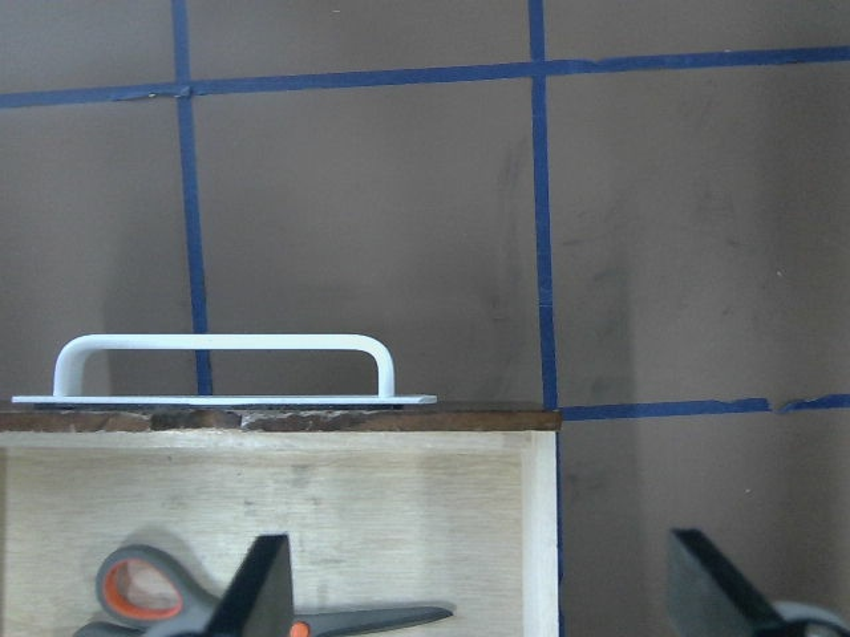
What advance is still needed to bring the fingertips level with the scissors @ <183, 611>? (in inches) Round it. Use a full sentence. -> The along-axis distance from the fingertips to the scissors @ <183, 611> works out to 6 inches.
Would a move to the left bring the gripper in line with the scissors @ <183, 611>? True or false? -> True
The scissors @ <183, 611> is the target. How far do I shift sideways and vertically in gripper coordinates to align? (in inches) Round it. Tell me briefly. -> Move 6 inches to the left and 4 inches down.
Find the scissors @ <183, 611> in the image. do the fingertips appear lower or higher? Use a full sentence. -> The fingertips are higher in the image.
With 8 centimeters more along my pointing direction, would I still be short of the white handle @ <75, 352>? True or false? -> True
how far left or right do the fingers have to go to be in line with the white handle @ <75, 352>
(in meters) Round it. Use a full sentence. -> The left-right offset of the white handle @ <75, 352> with respect to the end effector is 0.19 meters to the left.
